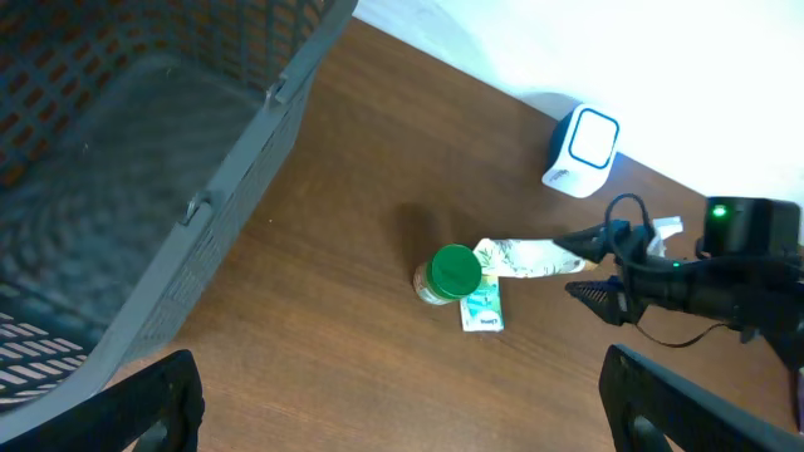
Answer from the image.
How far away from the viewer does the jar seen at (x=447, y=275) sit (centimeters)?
50 centimeters.

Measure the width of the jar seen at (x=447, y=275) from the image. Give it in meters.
0.06 meters.

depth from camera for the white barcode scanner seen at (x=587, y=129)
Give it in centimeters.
64 centimeters.

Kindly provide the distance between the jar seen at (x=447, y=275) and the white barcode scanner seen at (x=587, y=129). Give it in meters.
0.35 meters.

